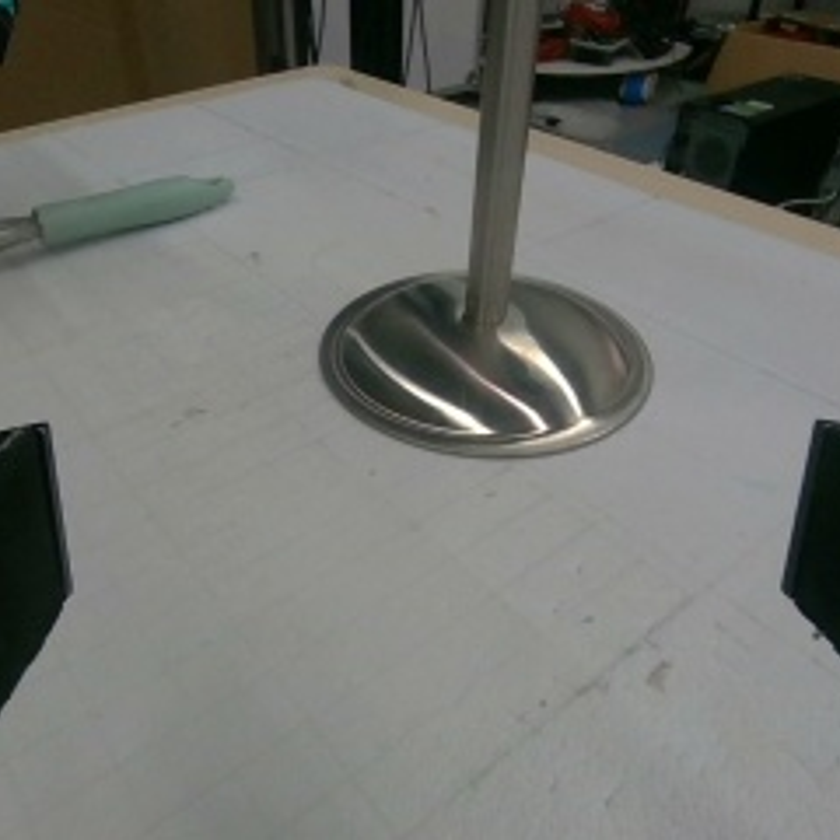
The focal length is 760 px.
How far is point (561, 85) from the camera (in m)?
2.48
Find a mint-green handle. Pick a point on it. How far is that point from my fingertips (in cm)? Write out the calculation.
Where the fingertips would meet: at (402, 463), depth: about 11.2 cm
Mint-green handle: at (166, 201), depth: about 46.5 cm
Forward = object depth - fingertip depth = 46.5 - 11.2 = 35.3 cm
Right of the fingertips: about -11.6 cm
Down from the fingertips: about -14.0 cm
Distance = sqrt(forward^2 + right^2 + down^2) = sqrt(35.3^2 + (-11.6)^2 + (-14.0)^2) = 39.7 cm
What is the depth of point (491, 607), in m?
0.23
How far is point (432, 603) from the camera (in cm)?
23.7
